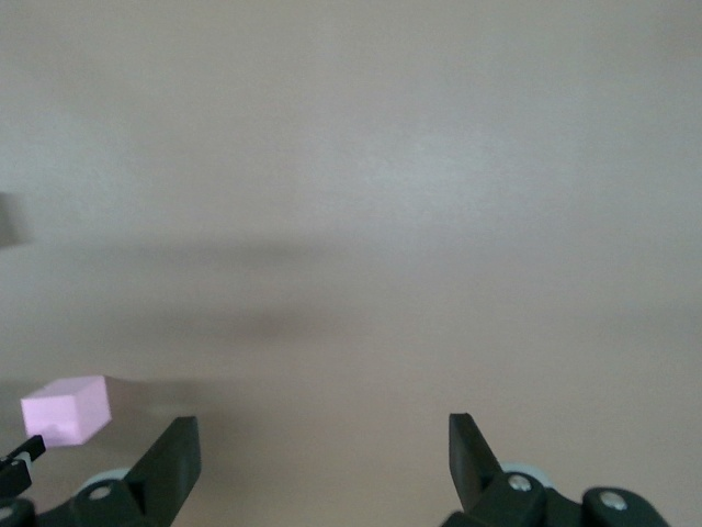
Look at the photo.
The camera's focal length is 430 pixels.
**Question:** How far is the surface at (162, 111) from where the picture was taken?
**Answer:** 495 millimeters

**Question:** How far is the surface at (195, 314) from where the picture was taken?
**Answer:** 532 millimeters

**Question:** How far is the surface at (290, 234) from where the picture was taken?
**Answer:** 518 millimeters

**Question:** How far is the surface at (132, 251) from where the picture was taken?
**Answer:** 520 millimeters

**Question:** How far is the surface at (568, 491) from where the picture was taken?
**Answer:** 571 millimeters

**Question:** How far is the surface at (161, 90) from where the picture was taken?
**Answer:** 492 millimeters

